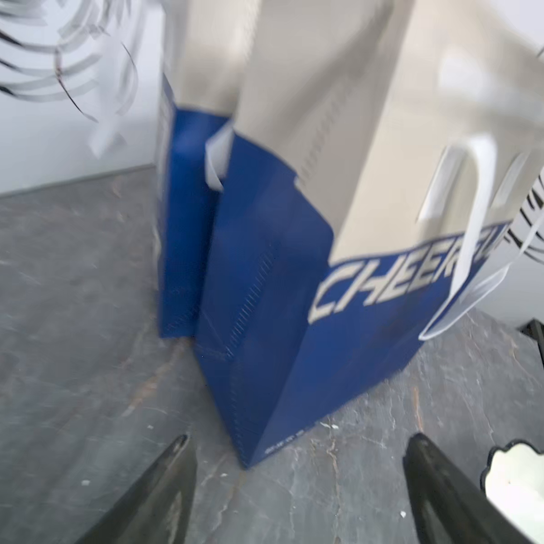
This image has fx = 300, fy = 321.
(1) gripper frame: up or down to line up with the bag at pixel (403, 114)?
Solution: up
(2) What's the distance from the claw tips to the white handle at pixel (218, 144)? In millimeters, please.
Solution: 160 millimeters
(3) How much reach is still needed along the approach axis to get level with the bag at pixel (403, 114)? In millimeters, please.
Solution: 51 millimeters
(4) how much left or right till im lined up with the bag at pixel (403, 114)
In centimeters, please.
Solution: 3.5 centimeters right
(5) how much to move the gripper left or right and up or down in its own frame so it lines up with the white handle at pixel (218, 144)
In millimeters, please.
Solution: 49 millimeters left and 71 millimeters up
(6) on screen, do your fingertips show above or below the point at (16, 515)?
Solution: above
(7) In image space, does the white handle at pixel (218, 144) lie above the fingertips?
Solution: yes
